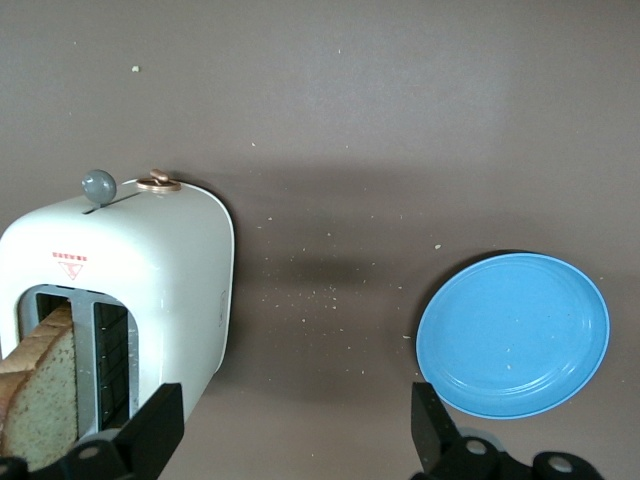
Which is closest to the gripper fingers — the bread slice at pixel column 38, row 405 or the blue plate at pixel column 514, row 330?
the bread slice
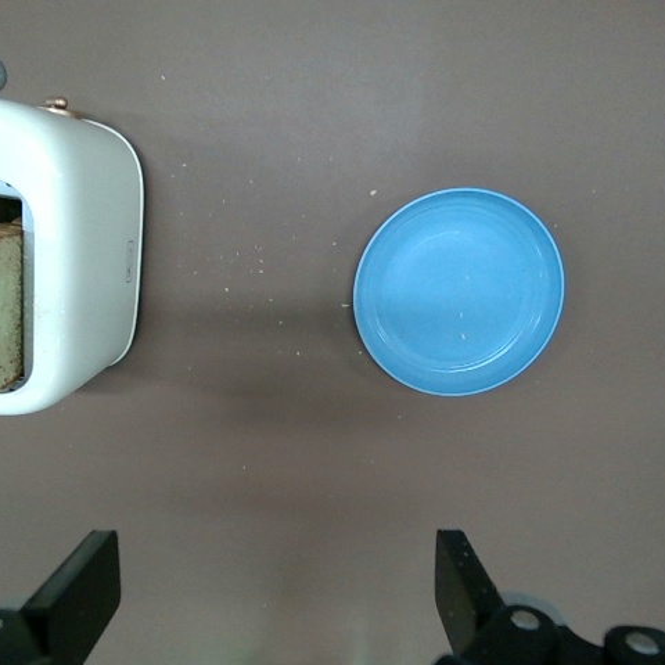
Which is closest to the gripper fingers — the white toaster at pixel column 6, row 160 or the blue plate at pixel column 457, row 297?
the white toaster
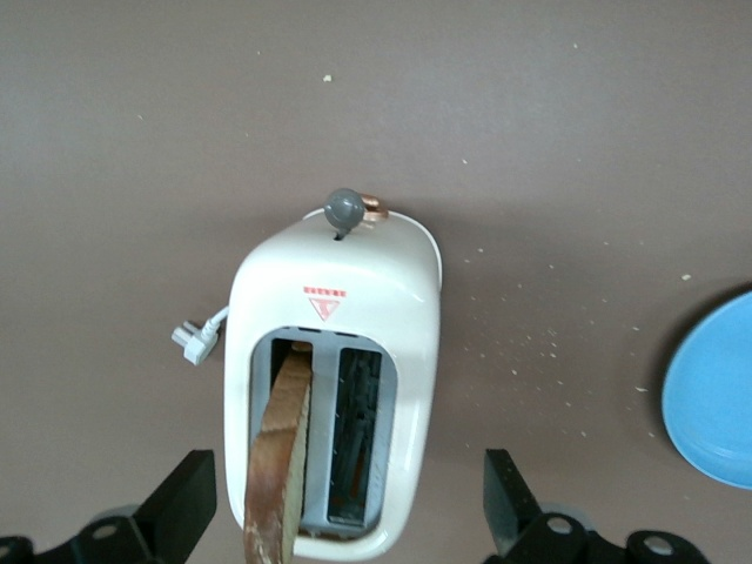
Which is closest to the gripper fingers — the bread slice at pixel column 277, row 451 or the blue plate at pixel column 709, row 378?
the bread slice
